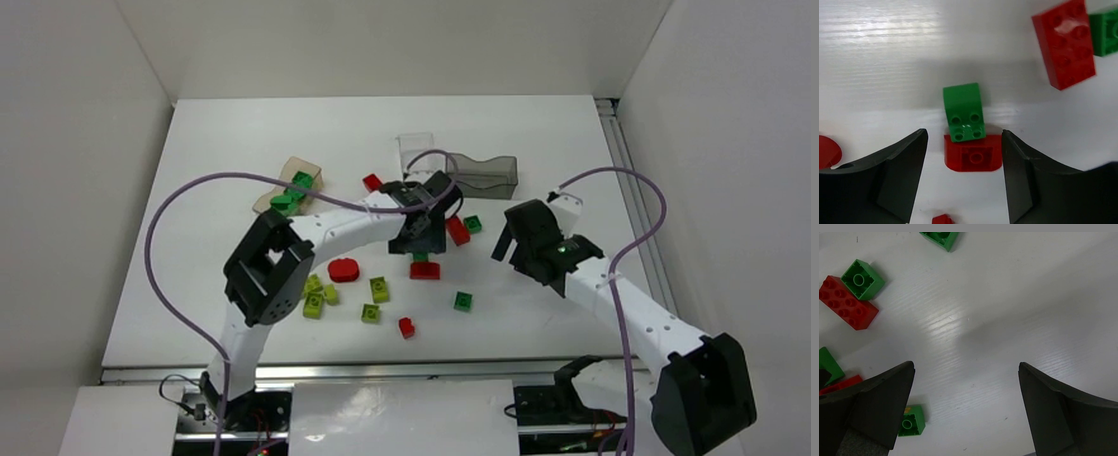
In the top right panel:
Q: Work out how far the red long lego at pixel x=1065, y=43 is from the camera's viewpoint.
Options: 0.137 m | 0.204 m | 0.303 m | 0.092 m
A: 0.137 m
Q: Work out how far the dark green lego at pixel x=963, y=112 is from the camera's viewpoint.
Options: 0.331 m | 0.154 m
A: 0.154 m
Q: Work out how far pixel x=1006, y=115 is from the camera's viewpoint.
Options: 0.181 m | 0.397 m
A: 0.181 m
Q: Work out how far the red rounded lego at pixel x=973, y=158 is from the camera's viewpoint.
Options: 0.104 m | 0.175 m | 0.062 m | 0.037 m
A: 0.175 m
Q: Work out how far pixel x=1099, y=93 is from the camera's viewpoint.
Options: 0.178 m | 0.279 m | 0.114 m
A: 0.178 m
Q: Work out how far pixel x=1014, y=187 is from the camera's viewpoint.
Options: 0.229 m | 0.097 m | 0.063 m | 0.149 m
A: 0.097 m
